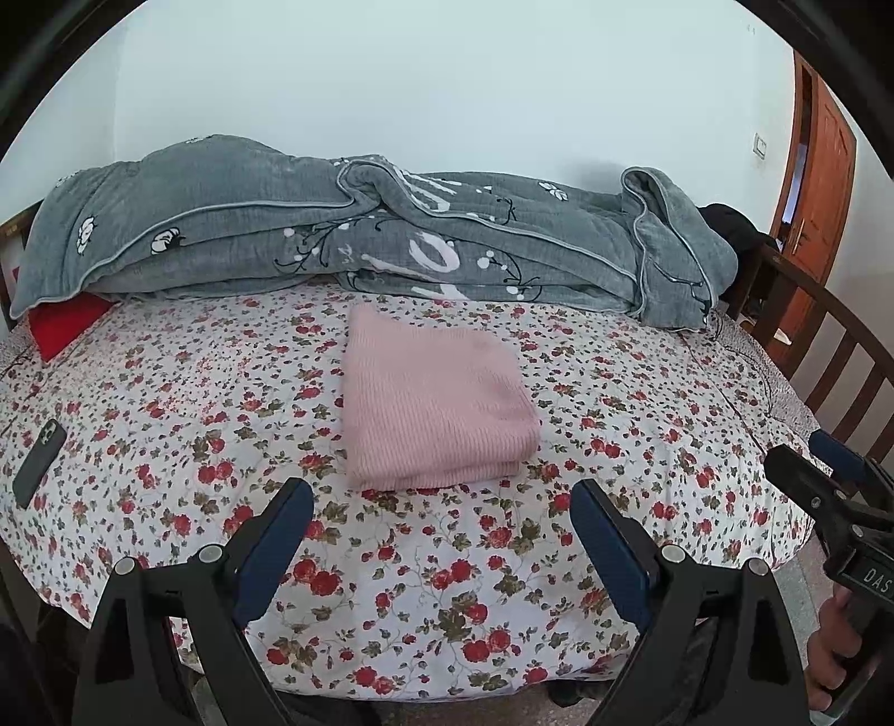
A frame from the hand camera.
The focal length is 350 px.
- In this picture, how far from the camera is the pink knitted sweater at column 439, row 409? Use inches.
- ~12.1 in
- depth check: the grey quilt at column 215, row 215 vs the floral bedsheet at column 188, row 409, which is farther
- The grey quilt
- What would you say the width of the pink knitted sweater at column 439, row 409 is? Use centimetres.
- ~18.2 cm
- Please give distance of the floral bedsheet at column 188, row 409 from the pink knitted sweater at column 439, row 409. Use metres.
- ~0.313 m
